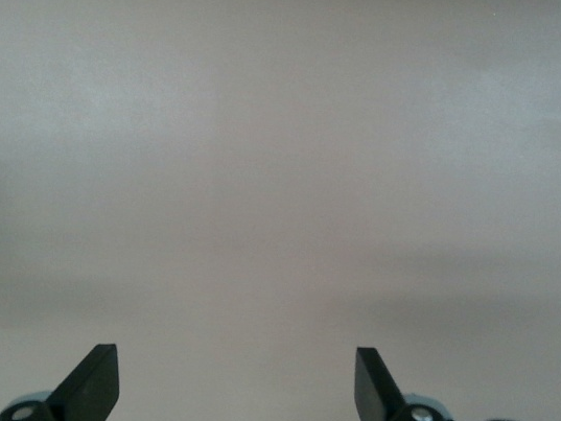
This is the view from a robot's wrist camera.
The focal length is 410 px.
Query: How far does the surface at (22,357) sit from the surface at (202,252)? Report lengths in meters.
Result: Roughly 0.324 m in a straight line.
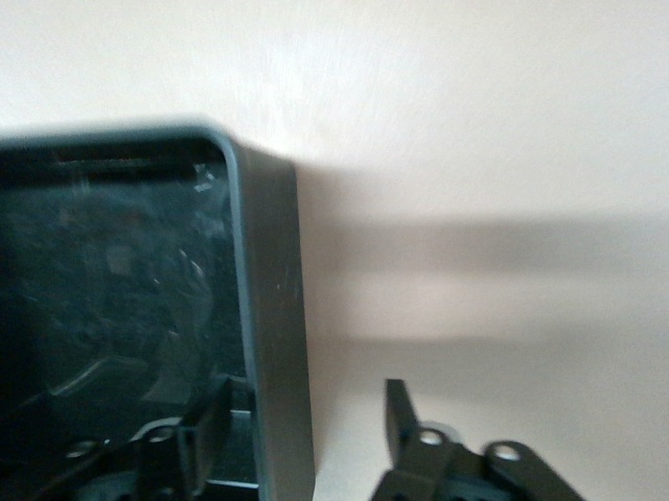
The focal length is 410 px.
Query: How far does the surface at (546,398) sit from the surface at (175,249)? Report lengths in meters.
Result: Roughly 0.235 m in a straight line.
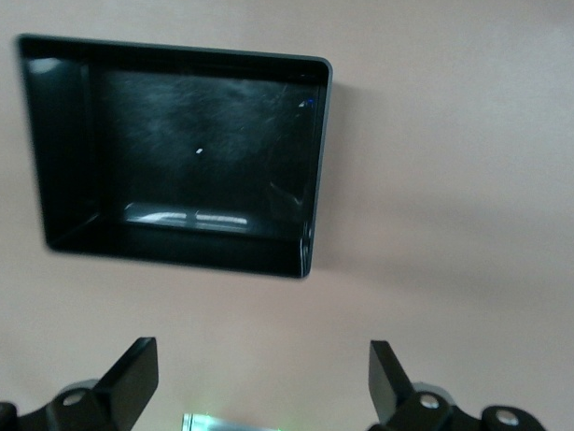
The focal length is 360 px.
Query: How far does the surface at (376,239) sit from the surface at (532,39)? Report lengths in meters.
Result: Roughly 0.303 m in a straight line.
